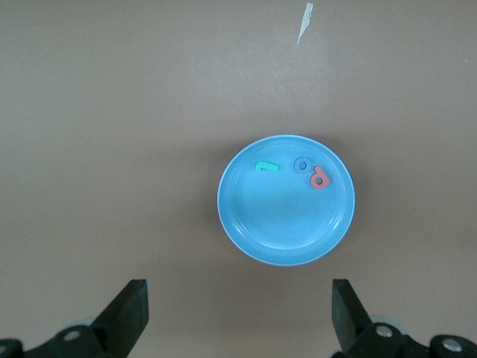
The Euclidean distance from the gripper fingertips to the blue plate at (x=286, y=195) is 0.305 m.
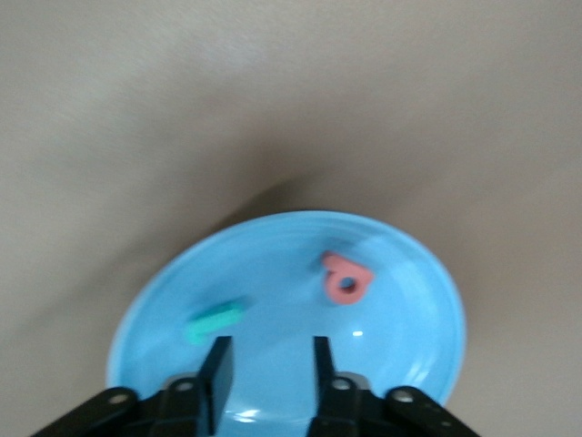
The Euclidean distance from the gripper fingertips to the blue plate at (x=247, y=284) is 0.043 m.
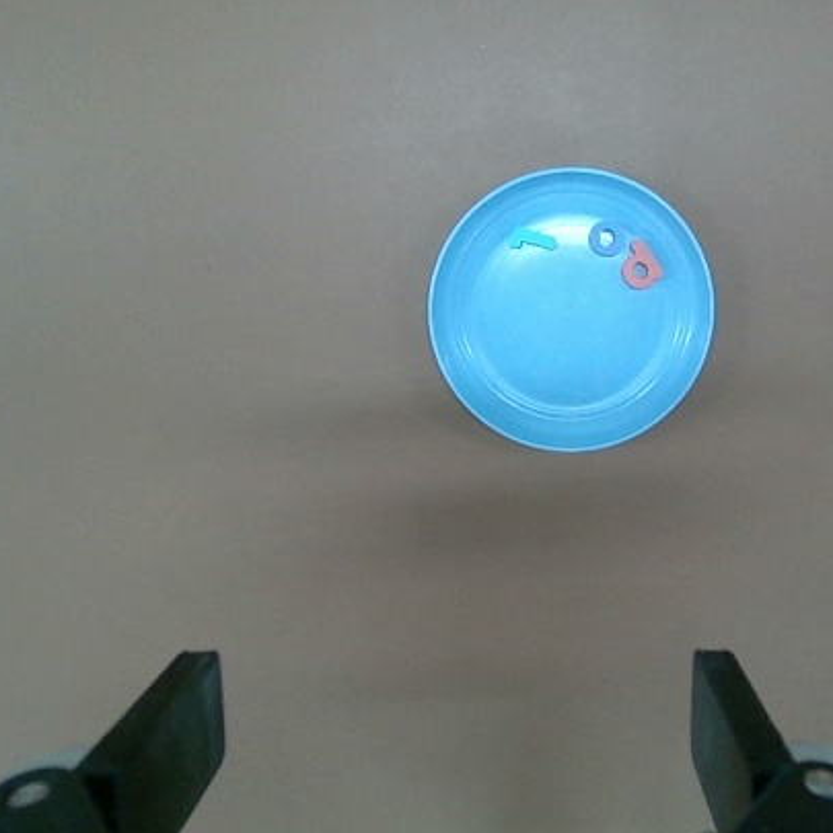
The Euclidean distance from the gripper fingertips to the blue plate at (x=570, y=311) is 0.419 m.
